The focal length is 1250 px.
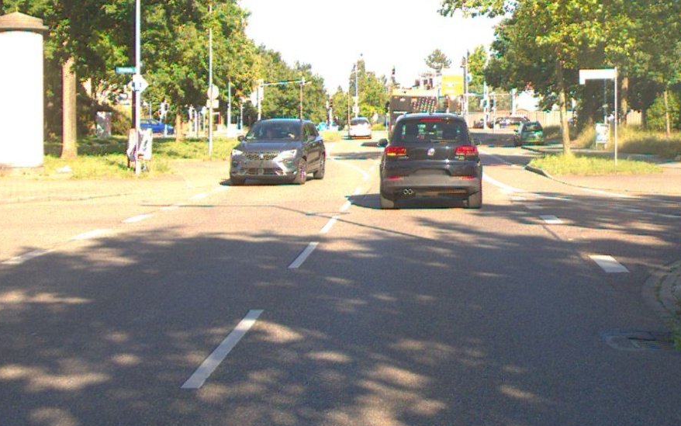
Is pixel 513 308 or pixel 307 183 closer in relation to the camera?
pixel 513 308

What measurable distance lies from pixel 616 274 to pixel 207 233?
7.35m

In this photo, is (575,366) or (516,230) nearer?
(575,366)

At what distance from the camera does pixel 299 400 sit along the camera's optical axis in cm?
722

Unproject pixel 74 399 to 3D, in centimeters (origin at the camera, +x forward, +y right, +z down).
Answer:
(744, -151, 101)

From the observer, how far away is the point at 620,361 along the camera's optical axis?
27.1 feet

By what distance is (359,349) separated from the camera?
29.2ft

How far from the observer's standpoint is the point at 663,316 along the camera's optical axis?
408 inches

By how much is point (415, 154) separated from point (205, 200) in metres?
7.08

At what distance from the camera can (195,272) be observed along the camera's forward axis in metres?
13.6

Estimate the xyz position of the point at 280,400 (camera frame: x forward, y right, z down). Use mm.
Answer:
(7239, -335, 1006)

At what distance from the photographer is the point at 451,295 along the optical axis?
37.5ft

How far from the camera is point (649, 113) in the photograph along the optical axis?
71030 millimetres

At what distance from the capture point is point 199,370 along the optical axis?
8.07 metres

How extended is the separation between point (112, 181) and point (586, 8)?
49.8 ft

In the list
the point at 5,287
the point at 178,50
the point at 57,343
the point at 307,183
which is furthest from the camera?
the point at 178,50

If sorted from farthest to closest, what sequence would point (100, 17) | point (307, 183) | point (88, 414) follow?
1. point (100, 17)
2. point (307, 183)
3. point (88, 414)

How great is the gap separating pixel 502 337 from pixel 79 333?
3.23m

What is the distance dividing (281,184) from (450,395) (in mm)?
25356

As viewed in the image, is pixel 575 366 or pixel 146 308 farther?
pixel 146 308

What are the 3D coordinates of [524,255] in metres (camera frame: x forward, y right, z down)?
(14.79, 2.19, 0.48)

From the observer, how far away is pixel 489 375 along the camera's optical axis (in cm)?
792

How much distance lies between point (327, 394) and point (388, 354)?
1.33 meters
